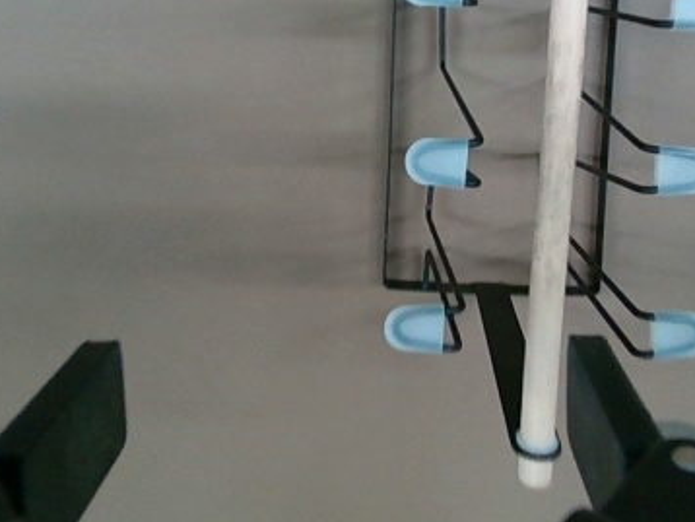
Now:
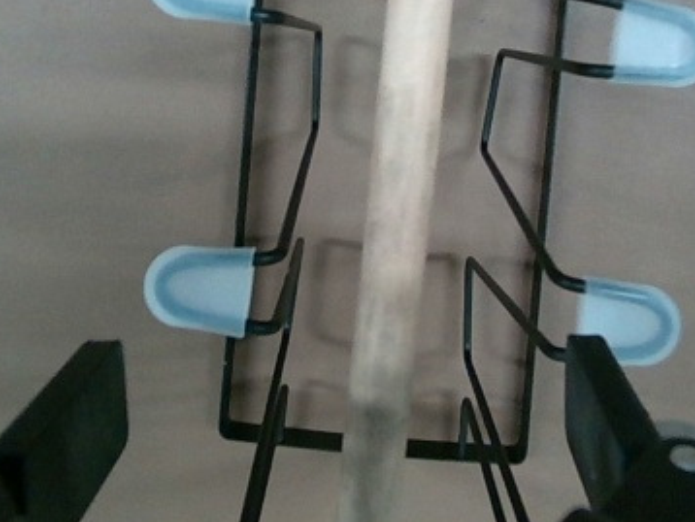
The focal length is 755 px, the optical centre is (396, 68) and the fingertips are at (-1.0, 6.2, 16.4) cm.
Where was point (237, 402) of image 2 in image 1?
[392, 265]
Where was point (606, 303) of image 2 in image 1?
[672, 159]
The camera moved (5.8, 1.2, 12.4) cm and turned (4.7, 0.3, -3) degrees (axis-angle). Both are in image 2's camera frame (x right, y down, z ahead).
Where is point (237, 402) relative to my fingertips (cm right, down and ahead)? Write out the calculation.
Match in image 1: (392, 265)
Lens distortion: small
With the camera's turn undone = (392, 265) rotated by (-4.7, -0.3, 3) degrees = (376, 332)
Parallax in x = 376 − 237 = 139 px
Pixels from centre = 376 − 396 = -20 px
Depth = (focal length × move right − pixels from centre × move ahead) / parallax = (755 × 5.8 − (-20) × 12.4) / 139 = (4379 − (-248)) / 139 = 4627 / 139 = 33.3 cm
Right of the camera ≈ -7.0 cm
Down from the camera ≈ 14.9 cm
Offset = (right, down, depth) − fingertips = (-7.0, 14.9, 33.3) − (-1.0, 6.2, 16.4) = (-6.0, 8.7, 16.9) cm
Between the fingers? no
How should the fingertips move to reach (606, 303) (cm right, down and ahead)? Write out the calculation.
Match in image 1: (672, 159)
Lens distortion: small
With the camera's turn undone = (672, 159) rotated by (-4.7, -0.3, 3) degrees = (665, 237)
Parallax in y = 237 − 303 = -66 px
Pixels from centre = 237 − 68 = 169 px
Depth = (focal length × move down − pixels from centre × move ahead) / parallax = (755 × 1.2 − 169 × 12.4) / (-66) = (906 − 2095.6) / (-66) = -1189.6 / (-66) = 18.0 cm
Right of the camera = (x − centre x) × depth / focal length = (606 − 396) × 18.0 / 755 = 5.0 cm
Down from the camera = (y − centre y) × depth / focal length = (303 − 68) × 18.0 / 755 = 5.6 cm
Offset = (right, down, depth) − fingertips = (5.0, 5.6, 18.0) − (-1.0, 6.2, 16.4) = (6.0, -0.6, 1.6) cm
Between the fingers? no
